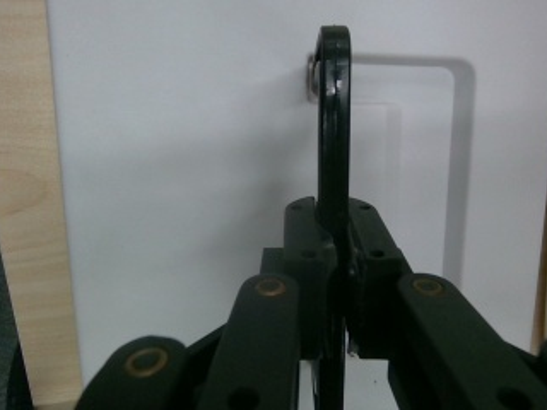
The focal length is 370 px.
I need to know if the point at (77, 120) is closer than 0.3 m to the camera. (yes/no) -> yes
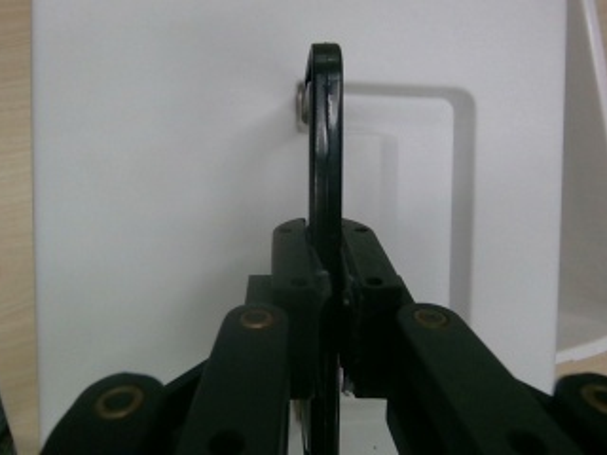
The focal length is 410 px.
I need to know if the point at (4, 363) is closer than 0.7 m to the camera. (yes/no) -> yes
